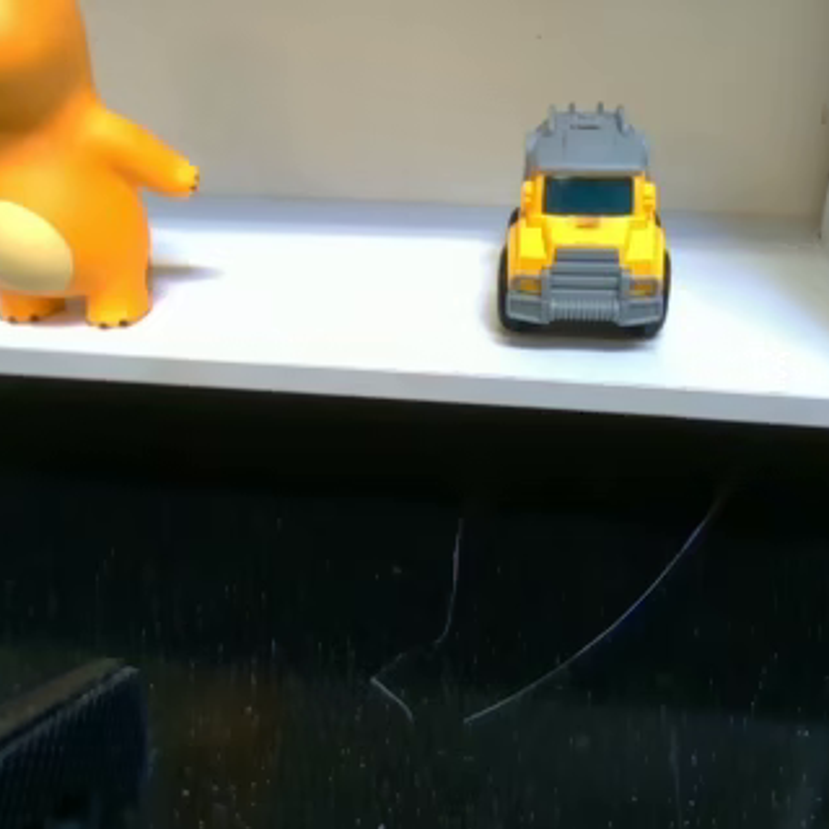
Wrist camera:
> Would you mind estimating how wide the yellow toy truck is? Report lengths in centimeters.
~5.2 centimetres
> Tell me the distance between the camera and the yellow toy truck. Report lengths in centimeters.
~29.0 centimetres
